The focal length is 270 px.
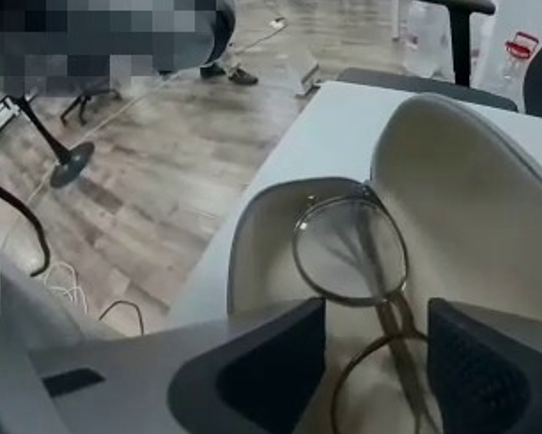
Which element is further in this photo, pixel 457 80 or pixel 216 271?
pixel 457 80

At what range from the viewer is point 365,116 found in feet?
0.71

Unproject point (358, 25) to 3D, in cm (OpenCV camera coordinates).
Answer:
(73.6, -190.0, 217.4)

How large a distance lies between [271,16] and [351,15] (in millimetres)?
1000

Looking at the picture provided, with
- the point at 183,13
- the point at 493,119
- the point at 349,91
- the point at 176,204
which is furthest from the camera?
the point at 176,204

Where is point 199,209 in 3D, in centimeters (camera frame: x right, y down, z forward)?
(-34.5, -3.0, 137.1)

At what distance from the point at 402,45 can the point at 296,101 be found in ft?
3.77

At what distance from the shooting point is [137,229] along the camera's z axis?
1435 millimetres

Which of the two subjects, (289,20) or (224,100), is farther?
(289,20)

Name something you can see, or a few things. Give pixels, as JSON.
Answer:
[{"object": "folded thin-rimmed round metal glasses", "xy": [388, 319]}]

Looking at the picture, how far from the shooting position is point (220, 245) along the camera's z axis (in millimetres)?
193

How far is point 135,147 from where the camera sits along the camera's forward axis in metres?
1.88

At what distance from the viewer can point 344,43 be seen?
2.01 m

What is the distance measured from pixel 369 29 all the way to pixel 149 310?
2718 mm

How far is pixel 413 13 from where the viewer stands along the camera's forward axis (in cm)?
122.7

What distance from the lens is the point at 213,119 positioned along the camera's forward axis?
1.78 m

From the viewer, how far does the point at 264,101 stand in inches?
68.55

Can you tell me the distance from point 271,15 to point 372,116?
358.1 centimetres
